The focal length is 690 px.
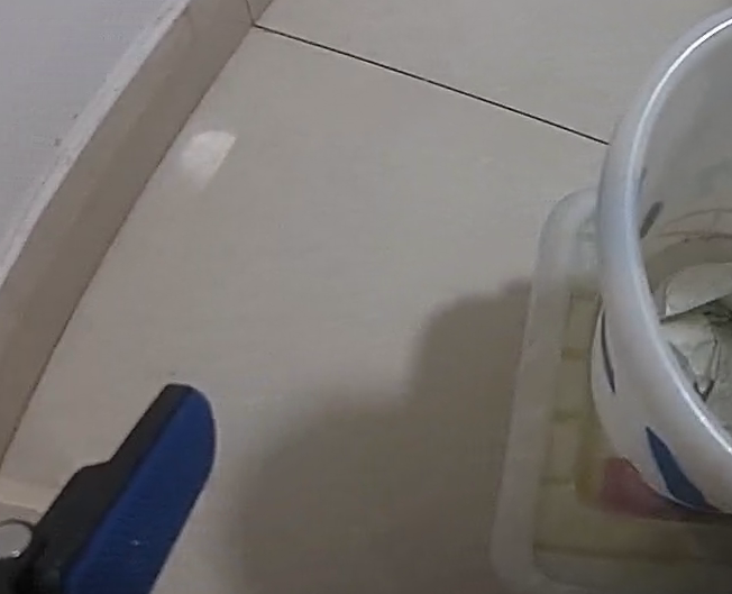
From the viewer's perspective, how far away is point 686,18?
54.9cm

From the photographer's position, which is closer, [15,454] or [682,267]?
[682,267]

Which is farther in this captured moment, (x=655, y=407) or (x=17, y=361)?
(x=17, y=361)

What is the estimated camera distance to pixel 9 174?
40.2 centimetres

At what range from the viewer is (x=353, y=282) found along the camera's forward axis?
1.619 feet

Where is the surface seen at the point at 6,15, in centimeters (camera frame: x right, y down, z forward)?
(-21.8, -15.4, 34.2)

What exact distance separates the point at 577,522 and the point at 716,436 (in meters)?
0.179

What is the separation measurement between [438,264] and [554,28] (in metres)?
0.245

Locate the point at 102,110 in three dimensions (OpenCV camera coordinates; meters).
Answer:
(-0.189, -0.124, 0.449)

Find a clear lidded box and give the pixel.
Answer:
[618,582]

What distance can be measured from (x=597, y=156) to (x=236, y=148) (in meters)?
0.287

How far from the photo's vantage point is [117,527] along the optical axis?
81mm

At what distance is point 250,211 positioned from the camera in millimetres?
518

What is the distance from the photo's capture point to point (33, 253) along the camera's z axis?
0.435 meters

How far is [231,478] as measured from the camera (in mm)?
456

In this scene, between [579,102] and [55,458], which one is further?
[579,102]

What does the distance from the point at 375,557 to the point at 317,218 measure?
24.6cm

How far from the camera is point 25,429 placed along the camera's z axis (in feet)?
1.565
